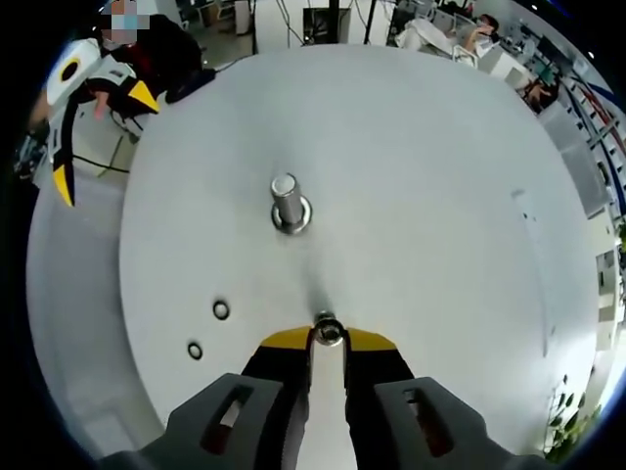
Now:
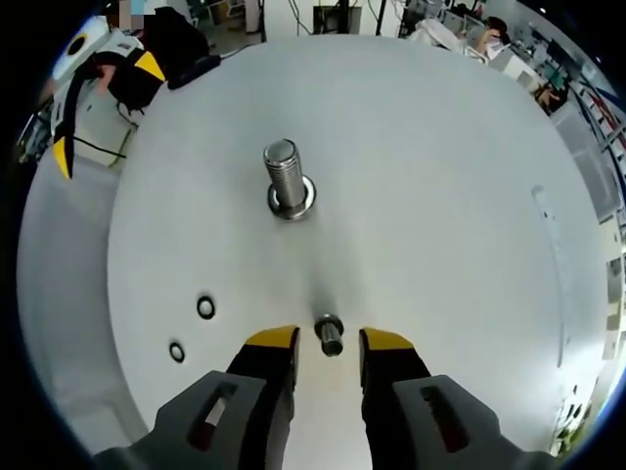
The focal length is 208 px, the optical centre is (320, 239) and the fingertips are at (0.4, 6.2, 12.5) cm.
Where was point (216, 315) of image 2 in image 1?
[231, 316]
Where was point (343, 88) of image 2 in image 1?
[335, 104]
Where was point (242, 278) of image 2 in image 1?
[251, 284]
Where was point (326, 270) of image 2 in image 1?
[323, 276]
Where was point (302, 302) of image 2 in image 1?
[305, 305]
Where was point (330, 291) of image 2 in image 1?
[327, 295]
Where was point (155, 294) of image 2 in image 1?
[170, 300]
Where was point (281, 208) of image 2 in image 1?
[283, 224]
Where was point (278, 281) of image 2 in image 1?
[283, 286]
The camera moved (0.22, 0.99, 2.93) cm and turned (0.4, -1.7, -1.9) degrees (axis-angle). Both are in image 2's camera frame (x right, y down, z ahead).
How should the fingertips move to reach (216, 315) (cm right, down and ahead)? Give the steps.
Same point in image 1: (231, 316)
Lens distortion: large, but it has little effect on this depth
Corrected for the turn = (231, 316) rotated by (-0.4, 1.7, 1.9) degrees = (236, 314)
Disparity in x = 236 − 216 = 20 px
Pixels from centre = 236 − 320 = -84 px
Depth = (focal length × move right − pixels from centre × move ahead) / disparity = (208 × 0.22 − (-84) × 2.93) / 20 = (45.76 − (-246.12)) / 20 = 291.88 / 20 = 14.6 cm
Right of the camera ≈ -8.4 cm
Down from the camera ≈ 6.2 cm
Offset = (right, down, depth) − fingertips = (-8.4, 6.2, 14.6) − (0.4, 6.2, 12.5) = (-8.8, 0.0, 2.1) cm
Is that point where the fingertips would close? no
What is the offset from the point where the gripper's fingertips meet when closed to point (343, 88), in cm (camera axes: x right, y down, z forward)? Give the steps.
Same point in image 1: (335, 104)
Lens distortion: too large to triangulate
Estimated depth ≈ 20.9 cm
Right of the camera ≈ 2.9 cm
Down from the camera ≈ -18.8 cm
Offset = (right, down, depth) − fingertips = (2.9, -18.8, 20.9) − (0.4, 6.2, 12.5) = (2.5, -25.0, 8.4) cm
Is that point where the fingertips would close? no
